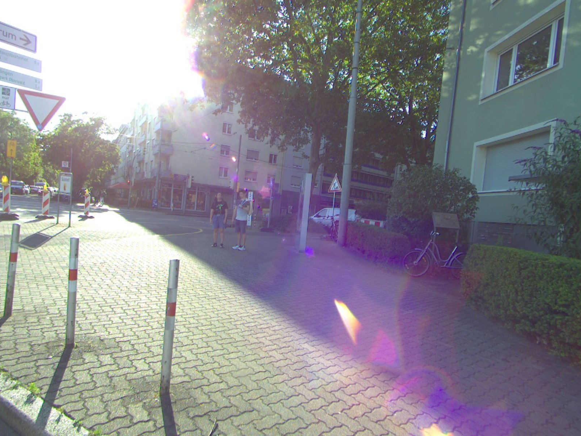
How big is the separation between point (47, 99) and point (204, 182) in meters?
38.5

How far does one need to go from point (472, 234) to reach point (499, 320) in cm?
414

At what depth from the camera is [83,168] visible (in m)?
41.4

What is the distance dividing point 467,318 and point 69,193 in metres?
12.5

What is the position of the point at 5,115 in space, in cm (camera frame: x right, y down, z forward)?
(-5263, -1826, 6396)

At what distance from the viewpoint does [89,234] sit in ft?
35.3

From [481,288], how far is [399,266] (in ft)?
10.9

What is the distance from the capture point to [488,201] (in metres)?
11.2

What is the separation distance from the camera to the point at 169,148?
4195cm

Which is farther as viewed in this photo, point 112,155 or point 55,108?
point 112,155

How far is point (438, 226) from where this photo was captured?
9086mm

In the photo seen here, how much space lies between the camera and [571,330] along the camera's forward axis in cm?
393

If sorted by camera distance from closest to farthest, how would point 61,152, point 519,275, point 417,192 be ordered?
point 519,275 → point 417,192 → point 61,152

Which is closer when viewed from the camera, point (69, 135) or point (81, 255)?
point (81, 255)

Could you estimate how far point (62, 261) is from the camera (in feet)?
21.9

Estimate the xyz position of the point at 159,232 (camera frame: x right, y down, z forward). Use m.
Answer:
(-5.03, 0.55, 13.49)

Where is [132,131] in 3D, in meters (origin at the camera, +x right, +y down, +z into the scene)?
(-28.42, -14.91, 63.18)

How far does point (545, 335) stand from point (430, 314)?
4.91ft

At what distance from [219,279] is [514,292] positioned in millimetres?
4582

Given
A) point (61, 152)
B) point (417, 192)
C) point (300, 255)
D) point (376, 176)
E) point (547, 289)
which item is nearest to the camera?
point (547, 289)

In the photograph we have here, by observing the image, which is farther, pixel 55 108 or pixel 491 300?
pixel 55 108

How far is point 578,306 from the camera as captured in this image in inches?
152

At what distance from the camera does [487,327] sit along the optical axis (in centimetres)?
513
